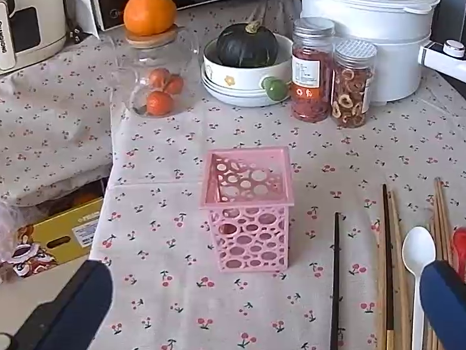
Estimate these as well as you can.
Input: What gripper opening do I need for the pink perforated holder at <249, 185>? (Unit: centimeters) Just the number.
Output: 6.6
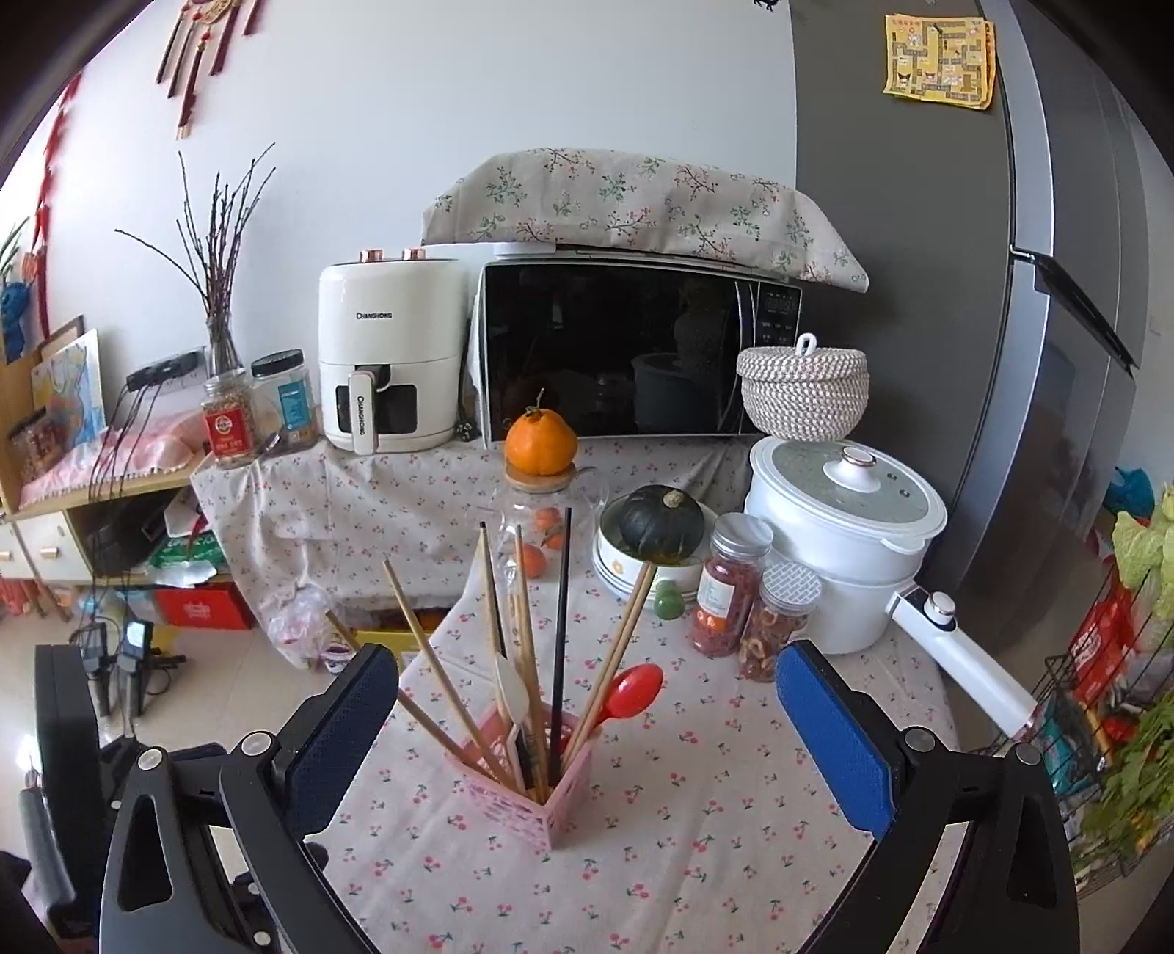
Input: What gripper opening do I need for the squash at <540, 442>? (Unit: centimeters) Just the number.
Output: 7.7
